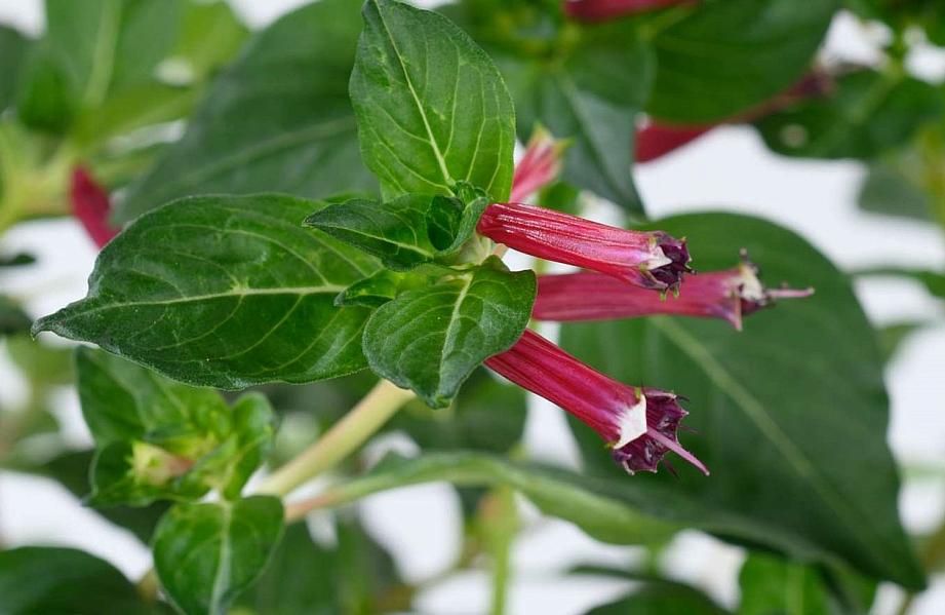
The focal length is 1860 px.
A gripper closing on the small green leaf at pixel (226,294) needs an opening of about 0.7 inches.
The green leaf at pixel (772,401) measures 1.4 inches across.
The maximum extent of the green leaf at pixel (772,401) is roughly 2.3 inches.
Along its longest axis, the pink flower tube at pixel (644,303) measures 1.1 inches.
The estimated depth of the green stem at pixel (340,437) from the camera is 8.2 inches.
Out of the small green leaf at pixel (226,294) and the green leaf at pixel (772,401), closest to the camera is the small green leaf.
